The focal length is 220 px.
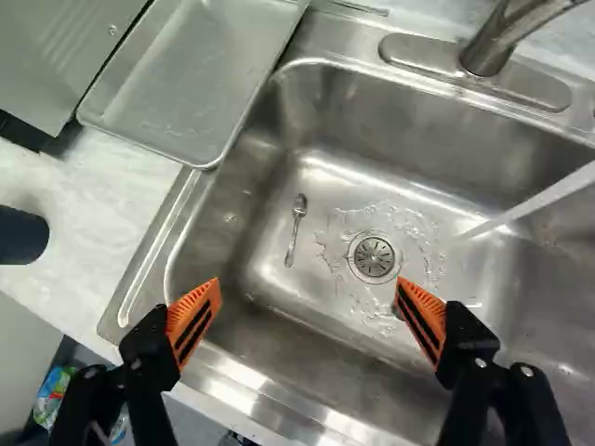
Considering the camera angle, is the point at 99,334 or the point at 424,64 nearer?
the point at 99,334

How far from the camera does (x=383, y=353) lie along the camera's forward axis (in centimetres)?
42.2

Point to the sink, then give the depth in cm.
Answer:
(307, 311), 45.3 cm

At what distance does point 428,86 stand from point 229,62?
0.277 meters

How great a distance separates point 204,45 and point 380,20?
26.0 cm

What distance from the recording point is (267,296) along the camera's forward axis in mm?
462

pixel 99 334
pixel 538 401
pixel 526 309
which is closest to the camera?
pixel 538 401

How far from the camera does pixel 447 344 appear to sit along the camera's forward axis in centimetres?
11.3

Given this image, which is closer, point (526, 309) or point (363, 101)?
point (363, 101)

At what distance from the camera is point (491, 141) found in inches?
12.41

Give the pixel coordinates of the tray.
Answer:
(191, 85)

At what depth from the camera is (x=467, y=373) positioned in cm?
9.8

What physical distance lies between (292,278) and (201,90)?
358 millimetres

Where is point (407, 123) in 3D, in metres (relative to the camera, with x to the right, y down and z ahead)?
(0.156, -0.170, 0.342)

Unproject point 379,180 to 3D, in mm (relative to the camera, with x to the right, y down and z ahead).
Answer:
(153, -108, 465)

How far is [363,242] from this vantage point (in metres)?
0.476

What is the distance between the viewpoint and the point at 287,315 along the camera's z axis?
1.475 ft

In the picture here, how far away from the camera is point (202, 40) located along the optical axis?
12.86 inches

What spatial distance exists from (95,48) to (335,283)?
1.723ft
